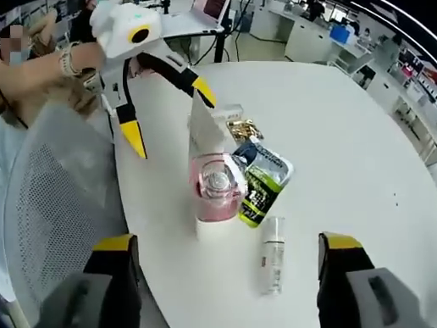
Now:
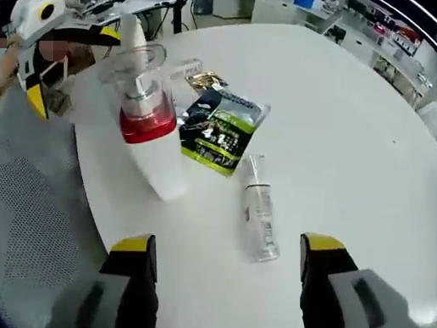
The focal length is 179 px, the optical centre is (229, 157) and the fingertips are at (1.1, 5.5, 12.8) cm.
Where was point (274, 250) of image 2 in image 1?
[278, 290]
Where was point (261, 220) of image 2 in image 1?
[273, 267]
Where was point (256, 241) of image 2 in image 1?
[267, 282]
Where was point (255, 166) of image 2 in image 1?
[276, 226]
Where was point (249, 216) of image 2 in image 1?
[265, 263]
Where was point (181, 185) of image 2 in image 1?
[216, 230]
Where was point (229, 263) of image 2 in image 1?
[243, 294]
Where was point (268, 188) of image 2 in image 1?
[283, 245]
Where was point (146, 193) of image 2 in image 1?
[186, 232]
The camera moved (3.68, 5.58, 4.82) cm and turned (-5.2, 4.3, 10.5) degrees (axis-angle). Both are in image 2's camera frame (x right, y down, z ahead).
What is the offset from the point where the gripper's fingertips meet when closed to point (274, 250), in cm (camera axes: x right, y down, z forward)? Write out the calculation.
In image 1: (278, 290)
Lens distortion: too large to triangulate
Estimated depth ≈ 15.4 cm
Right of the camera ≈ 4.4 cm
Down from the camera ≈ 9.1 cm
Offset = (right, down, depth) − fingertips = (4.4, 9.1, 15.4) − (1.1, 5.5, 12.8) = (3.3, 3.6, 2.6) cm
Would the fingertips close on that exact spot? no
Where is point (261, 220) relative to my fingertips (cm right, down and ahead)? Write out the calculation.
In image 1: (273, 267)
Lens distortion: too large to triangulate
Estimated depth ≈ 17.1 cm
Right of the camera ≈ 3.2 cm
Down from the camera ≈ 6.4 cm
Offset = (right, down, depth) − fingertips = (3.2, 6.4, 17.1) − (1.1, 5.5, 12.8) = (2.1, 0.9, 4.3) cm
Would the fingertips close on that exact spot? no
